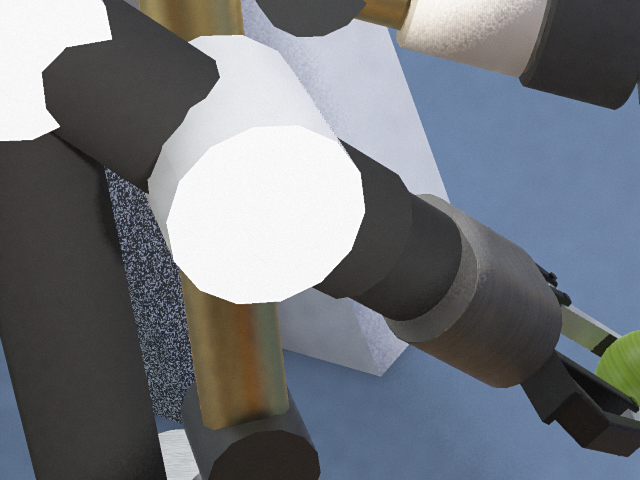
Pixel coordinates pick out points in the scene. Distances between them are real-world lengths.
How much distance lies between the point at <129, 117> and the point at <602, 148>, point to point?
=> The estimated distance from the point at <602, 148> to the point at <129, 117> is 2.26 m.
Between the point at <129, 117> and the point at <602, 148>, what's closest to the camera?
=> When the point at <129, 117> and the point at <602, 148> are compared by distance to the camera, the closer is the point at <129, 117>.
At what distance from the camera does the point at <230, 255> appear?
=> The point at <230, 255> appears at a camera distance of 0.68 m.
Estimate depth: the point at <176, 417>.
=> The point at <176, 417> sits 2.68 m from the camera.
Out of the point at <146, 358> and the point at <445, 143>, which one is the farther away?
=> Checking the point at <146, 358> against the point at <445, 143>, the farther from the camera turns out to be the point at <445, 143>.
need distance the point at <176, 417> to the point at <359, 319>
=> The point at <359, 319> lies at a distance from the point at <176, 417> of about 0.32 m.
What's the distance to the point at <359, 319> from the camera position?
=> The camera sees the point at <359, 319> at a depth of 2.56 m.
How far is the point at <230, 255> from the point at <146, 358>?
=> Straight-line distance, the point at <230, 255> to the point at <146, 358>: 1.95 m.
